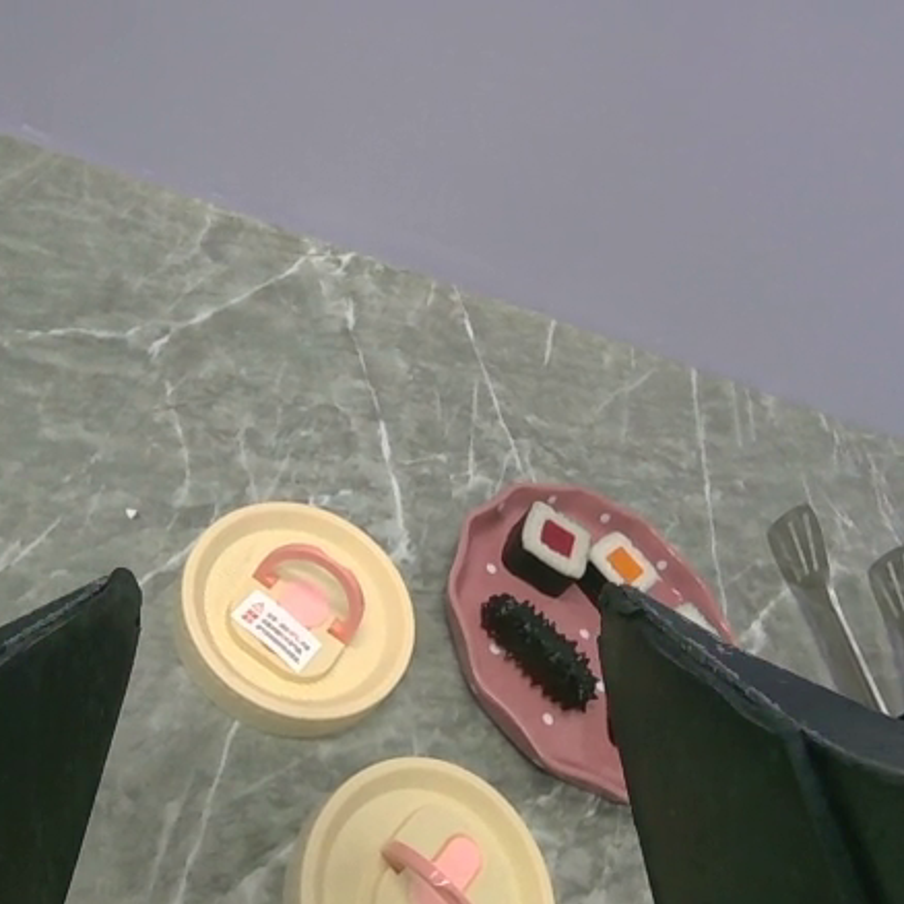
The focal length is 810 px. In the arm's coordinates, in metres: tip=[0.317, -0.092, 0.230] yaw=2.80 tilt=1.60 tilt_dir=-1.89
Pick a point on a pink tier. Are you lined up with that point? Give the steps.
Pink tier: pixel (568, 744)
Spot straight below the gripper: (131, 898)
Error right in the image ≈ 0.195 m
Error up in the image ≈ 0.096 m
Image right, in the arm's axes = (cos(yaw), sin(yaw)) = (cos(2.80), sin(2.80)) = (-0.942, 0.335)
Image up, in the arm's axes = (-sin(yaw), cos(yaw)) = (-0.335, -0.942)
Move = error right * image right + error up * image up = 0.195 * (-0.942, 0.335) + 0.096 * (-0.335, -0.942) = (-0.216, -0.025) m
Goal = tip + move = (0.317, -0.092) + (-0.216, -0.025) = (0.101, -0.117) m
Distance to move = sqrt((-0.216)^2 + (-0.025)^2) = 0.217 m
Lined up (within 0.02 m)? 0.217 >= 0.02, so no
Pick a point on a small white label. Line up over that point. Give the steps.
Small white label: pixel (269, 624)
Spot straight below the gripper: (131, 898)
Error right in the image ≈ 0.031 m
Error up in the image ≈ 0.114 m
Image right, in the arm's axes = (cos(yaw), sin(yaw)) = (cos(2.80), sin(2.80)) = (-0.942, 0.335)
Image up, in the arm's axes = (-sin(yaw), cos(yaw)) = (-0.335, -0.942)
Move = error right * image right + error up * image up = 0.031 * (-0.942, 0.335) + 0.114 * (-0.335, -0.942) = (-0.067, -0.097) m
Goal = tip + move = (0.317, -0.092) + (-0.067, -0.097) = (0.250, -0.189) m
Distance to move = sqrt((-0.067)^2 + (-0.097)^2) = 0.118 m
Lined up already (within 0.02 m)? 0.118 >= 0.02, so no
